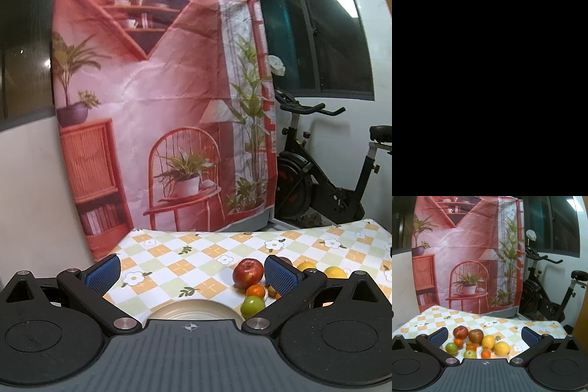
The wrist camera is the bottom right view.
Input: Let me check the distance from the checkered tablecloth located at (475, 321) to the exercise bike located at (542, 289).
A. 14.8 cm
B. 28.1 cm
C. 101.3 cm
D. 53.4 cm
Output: C
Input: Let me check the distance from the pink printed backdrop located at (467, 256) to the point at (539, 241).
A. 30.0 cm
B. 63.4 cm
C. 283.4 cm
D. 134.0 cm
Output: D
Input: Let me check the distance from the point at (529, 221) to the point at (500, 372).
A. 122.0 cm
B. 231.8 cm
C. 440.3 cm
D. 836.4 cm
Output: B
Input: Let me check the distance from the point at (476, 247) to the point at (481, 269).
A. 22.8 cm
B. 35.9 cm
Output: A
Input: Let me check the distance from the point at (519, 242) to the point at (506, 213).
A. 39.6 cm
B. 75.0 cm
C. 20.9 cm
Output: A
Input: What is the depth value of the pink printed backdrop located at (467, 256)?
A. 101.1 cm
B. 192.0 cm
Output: A
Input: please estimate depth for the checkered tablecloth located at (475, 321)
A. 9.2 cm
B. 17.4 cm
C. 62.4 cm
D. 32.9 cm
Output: C
